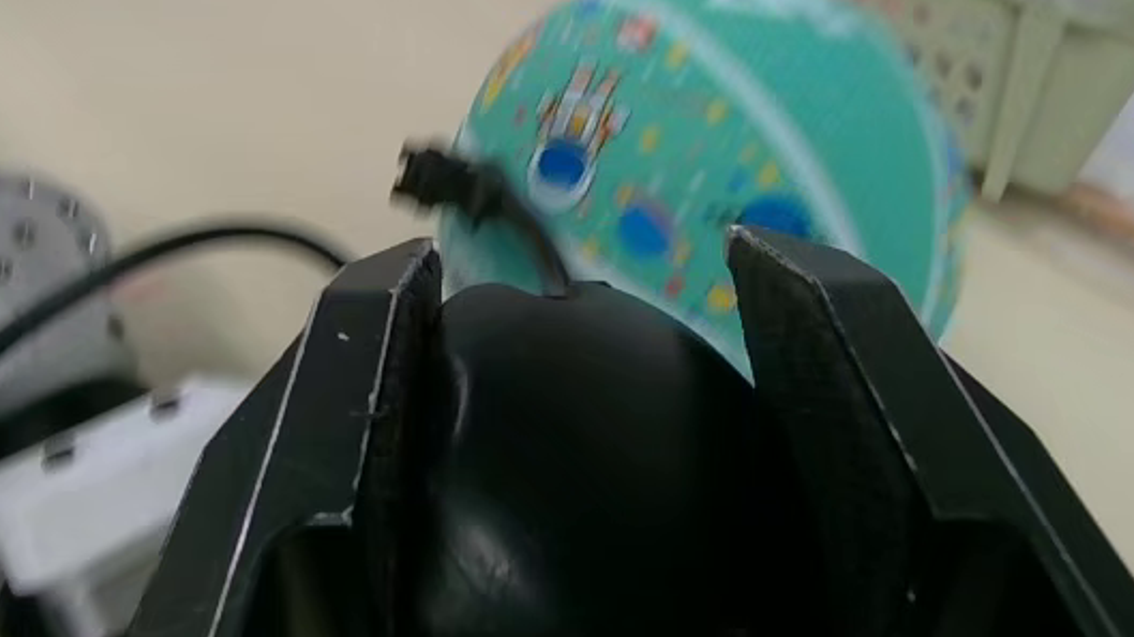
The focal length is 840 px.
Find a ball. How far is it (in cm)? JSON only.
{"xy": [684, 104], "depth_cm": 21.6}
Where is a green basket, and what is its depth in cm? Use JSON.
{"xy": [1032, 78], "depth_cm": 44.4}
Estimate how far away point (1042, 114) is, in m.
0.452
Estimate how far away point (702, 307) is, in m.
0.212
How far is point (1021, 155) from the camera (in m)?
0.465
